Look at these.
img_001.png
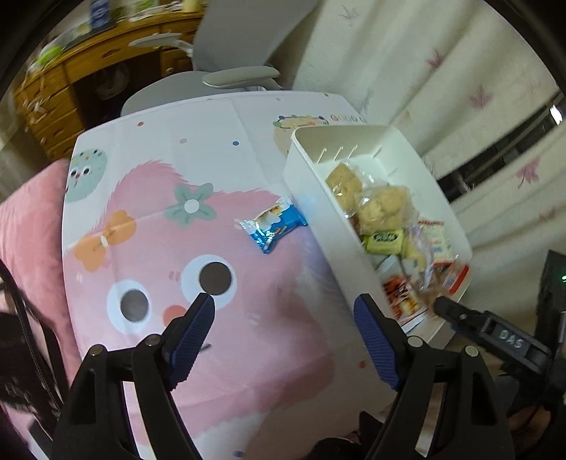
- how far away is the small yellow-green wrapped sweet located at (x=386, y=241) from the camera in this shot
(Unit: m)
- 0.293 m
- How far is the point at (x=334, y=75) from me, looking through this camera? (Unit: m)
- 0.463 m
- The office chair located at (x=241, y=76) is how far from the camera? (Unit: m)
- 0.399 m
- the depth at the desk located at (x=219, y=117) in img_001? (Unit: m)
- 0.354 m
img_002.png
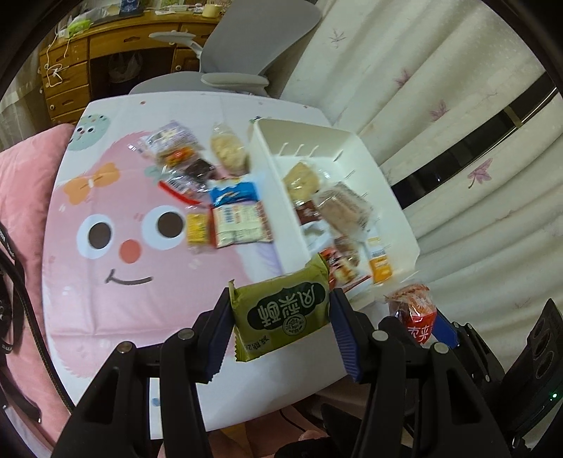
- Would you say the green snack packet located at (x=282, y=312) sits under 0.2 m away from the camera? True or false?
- true
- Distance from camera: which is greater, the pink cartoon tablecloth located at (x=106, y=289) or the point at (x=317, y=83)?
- the point at (x=317, y=83)
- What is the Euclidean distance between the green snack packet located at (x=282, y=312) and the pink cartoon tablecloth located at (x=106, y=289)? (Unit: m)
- 0.251 m
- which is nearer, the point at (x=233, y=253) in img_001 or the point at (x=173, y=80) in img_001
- the point at (x=233, y=253) in img_001
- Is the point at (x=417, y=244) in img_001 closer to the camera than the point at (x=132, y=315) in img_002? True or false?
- false
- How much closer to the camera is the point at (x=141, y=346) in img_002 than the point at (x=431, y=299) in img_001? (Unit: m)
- 0.045 m
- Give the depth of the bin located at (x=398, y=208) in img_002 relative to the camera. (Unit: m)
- 0.371 m
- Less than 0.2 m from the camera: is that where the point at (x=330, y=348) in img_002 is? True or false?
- false
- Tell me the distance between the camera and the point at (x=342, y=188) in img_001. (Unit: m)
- 0.315 m
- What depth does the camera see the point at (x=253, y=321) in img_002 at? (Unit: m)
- 0.105 m
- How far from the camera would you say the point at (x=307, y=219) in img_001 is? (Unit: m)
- 0.302 m
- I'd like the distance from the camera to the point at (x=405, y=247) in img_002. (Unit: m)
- 0.368 m
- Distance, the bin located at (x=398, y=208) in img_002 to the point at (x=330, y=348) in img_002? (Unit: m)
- 0.282 m
